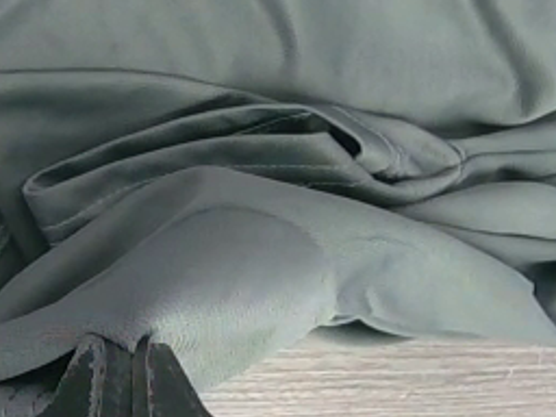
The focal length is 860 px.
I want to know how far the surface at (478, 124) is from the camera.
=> Approximately 0.341 m.
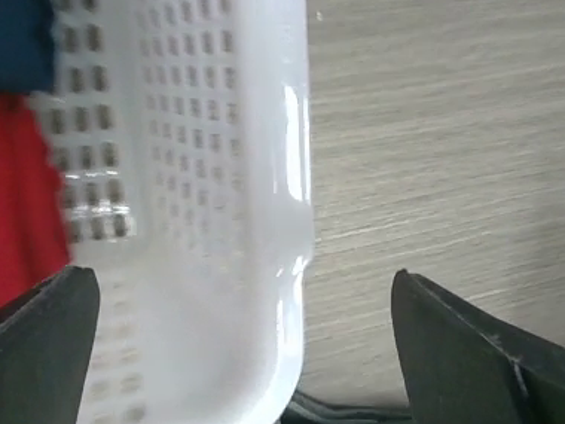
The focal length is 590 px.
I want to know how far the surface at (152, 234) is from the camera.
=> Approximately 0.256 m.
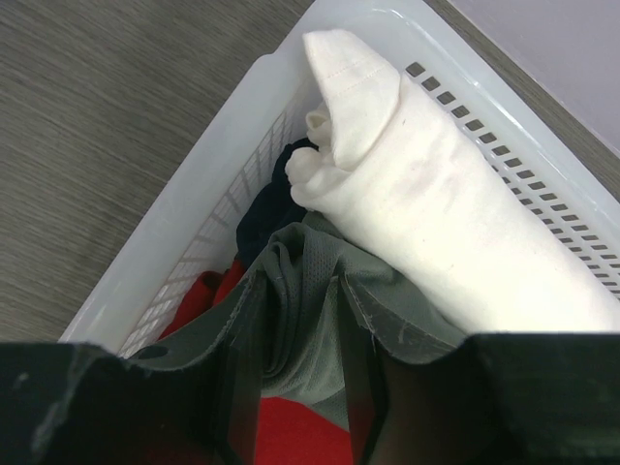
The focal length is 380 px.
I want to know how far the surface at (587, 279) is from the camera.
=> Approximately 0.212 m.
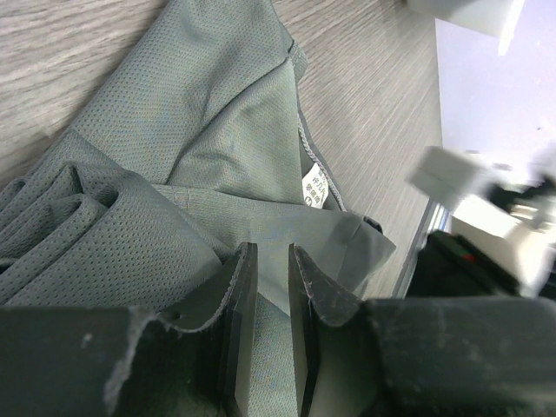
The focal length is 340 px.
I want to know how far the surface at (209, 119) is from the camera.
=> Approximately 0.147 m.
